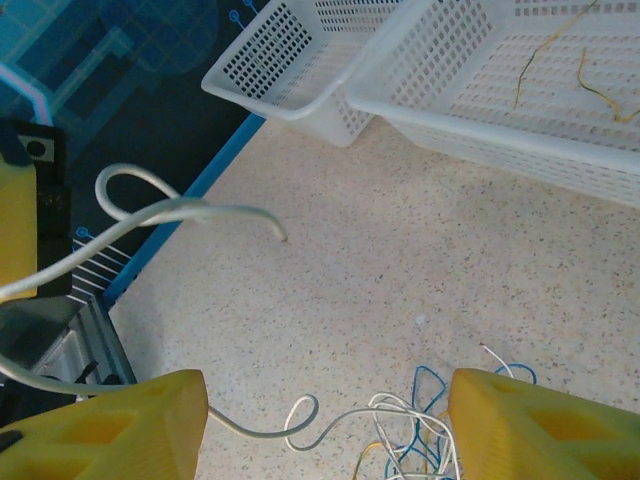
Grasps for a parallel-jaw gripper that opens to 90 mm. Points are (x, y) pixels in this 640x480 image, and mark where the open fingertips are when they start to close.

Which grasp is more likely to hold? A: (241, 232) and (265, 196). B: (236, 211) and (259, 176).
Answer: A

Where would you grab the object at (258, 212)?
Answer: [[253, 229], [274, 201]]

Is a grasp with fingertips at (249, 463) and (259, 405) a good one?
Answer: Yes

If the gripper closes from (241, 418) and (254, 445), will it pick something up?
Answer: No

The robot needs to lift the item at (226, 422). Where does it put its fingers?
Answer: [[248, 448], [256, 418]]

